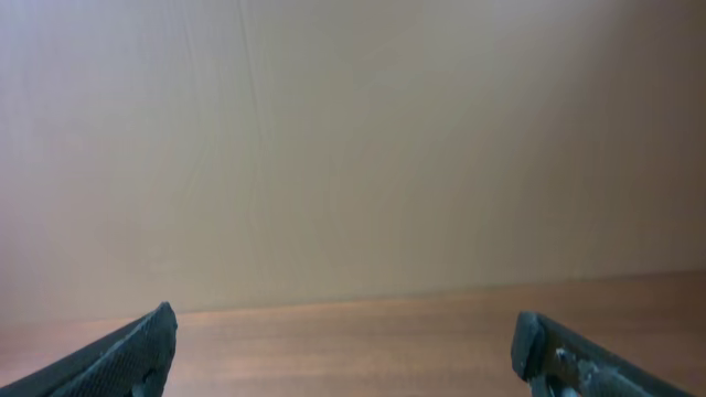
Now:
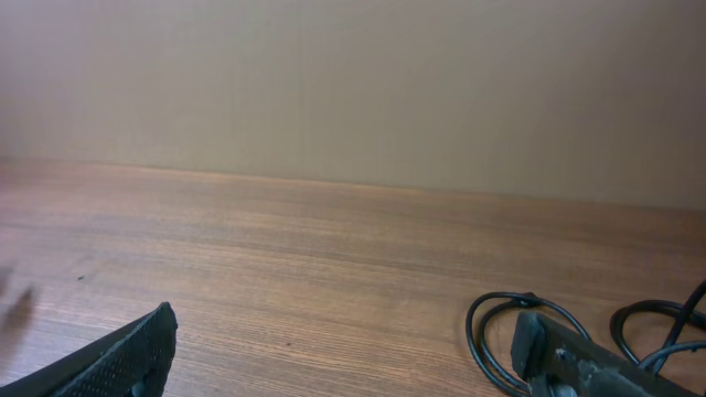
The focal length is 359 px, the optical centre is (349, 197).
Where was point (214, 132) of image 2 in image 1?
[196, 274]
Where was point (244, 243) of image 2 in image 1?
out of view
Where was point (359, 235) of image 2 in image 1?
[351, 369]
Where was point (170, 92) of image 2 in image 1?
[149, 242]
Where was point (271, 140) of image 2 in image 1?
[253, 272]
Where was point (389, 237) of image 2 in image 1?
[382, 366]
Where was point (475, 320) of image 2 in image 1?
out of view
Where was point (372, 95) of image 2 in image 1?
[342, 218]
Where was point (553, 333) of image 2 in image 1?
on the gripper
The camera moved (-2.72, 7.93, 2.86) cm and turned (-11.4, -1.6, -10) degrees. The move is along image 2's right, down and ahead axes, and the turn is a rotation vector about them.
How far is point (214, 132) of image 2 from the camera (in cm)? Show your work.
Match in image 1: (196, 274)
Lens distortion: small
Corrected for the turn = (196, 274) rotated by (11.4, 1.6, 10) degrees = (205, 175)
Shift in y = 175 - 132 = 43 px
Pixels from centre = 175 - 197 = -22 px
Depth = (focal length × move down - pixels from centre × move ahead) / shift = (359 × 7.93 - (-22) × 2.86) / 43 = (2846.87 - (-62.92)) / 43 = 2909.79 / 43 = 67.7 cm
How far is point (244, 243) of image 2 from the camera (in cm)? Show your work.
Match in image 1: out of view, so can't triangulate
Depth by eye ≈ 47.0 cm
